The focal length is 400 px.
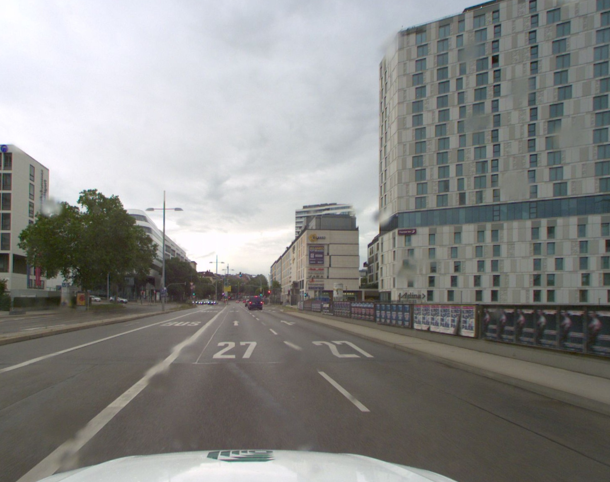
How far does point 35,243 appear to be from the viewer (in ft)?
153

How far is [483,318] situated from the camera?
1124 cm

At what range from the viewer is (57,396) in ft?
18.0

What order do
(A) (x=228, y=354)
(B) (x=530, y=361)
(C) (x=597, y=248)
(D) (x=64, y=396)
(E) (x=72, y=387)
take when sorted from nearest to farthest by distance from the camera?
(D) (x=64, y=396) → (E) (x=72, y=387) → (B) (x=530, y=361) → (A) (x=228, y=354) → (C) (x=597, y=248)

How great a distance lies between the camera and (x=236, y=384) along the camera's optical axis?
22.4ft

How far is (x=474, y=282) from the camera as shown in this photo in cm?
8578

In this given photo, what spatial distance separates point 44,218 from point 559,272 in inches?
3395

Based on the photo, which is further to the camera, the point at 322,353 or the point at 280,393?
the point at 322,353

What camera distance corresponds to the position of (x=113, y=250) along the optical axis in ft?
179

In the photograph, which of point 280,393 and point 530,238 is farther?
point 530,238

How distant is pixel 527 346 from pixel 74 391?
374 inches

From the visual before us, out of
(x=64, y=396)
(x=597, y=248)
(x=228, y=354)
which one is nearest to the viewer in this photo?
(x=64, y=396)

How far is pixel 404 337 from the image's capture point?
1473 centimetres

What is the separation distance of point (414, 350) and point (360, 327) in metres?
8.32

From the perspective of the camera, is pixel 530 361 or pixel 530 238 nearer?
pixel 530 361

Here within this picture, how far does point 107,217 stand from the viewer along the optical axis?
50989 millimetres

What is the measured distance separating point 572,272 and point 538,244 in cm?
720

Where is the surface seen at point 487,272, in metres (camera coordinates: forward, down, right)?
(85.47, 6.57, 34.15)

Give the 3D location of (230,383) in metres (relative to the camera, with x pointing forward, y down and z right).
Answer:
(6.83, 2.50, -1.36)

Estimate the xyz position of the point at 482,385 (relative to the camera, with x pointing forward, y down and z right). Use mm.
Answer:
(7539, 2562, 3058)

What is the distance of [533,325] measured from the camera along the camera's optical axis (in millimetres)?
9467

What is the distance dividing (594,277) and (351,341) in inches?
3212

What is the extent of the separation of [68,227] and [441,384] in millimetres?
52987
